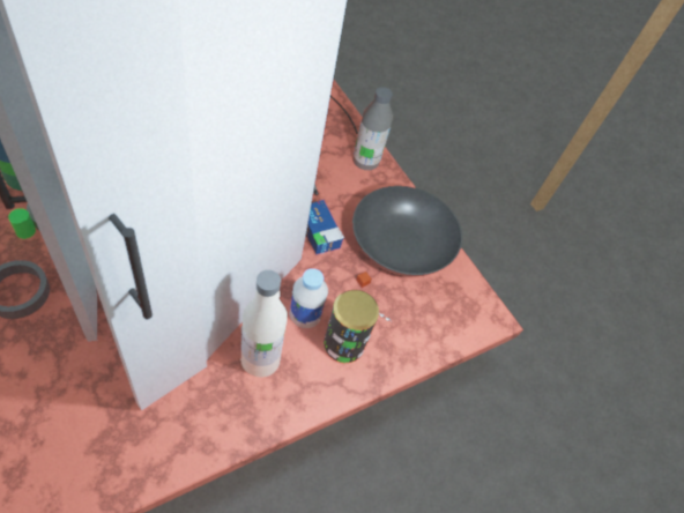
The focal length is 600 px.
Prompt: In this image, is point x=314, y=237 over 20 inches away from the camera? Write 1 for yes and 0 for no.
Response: 1

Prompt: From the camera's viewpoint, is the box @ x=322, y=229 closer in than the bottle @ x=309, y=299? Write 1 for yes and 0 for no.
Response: 0

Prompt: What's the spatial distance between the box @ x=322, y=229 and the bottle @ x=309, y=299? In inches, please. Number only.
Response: 7.2

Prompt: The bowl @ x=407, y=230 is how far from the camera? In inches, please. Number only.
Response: 43.6

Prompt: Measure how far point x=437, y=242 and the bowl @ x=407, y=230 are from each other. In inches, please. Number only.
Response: 2.3

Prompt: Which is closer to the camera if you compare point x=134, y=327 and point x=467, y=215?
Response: point x=134, y=327

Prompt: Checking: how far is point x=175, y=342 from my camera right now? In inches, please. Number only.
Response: 30.2

